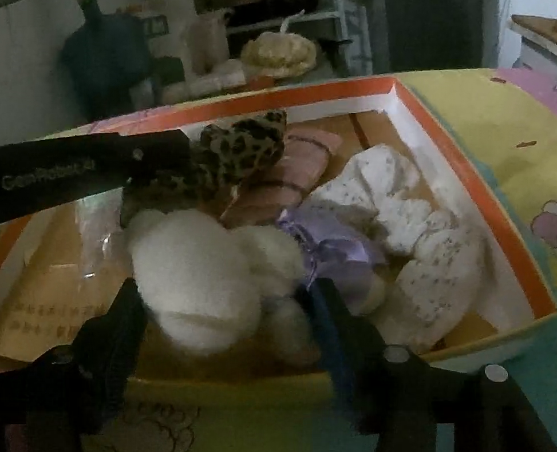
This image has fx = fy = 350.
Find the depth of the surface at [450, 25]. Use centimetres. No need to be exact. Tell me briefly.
From where the picture was taken, the surface at [450, 25] is about 150 centimetres away.
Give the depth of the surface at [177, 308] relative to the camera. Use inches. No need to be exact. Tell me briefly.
The estimated depth of the surface at [177, 308] from the camera is 4 inches.
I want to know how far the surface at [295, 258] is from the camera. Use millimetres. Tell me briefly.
Looking through the camera, the surface at [295, 258] is about 122 millimetres away.
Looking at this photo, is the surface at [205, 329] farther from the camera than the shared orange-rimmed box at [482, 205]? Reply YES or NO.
NO
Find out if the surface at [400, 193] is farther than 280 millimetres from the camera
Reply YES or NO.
NO
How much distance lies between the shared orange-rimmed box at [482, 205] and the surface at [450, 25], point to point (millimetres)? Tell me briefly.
Between the shared orange-rimmed box at [482, 205] and the surface at [450, 25], the distance is 1885 millimetres.
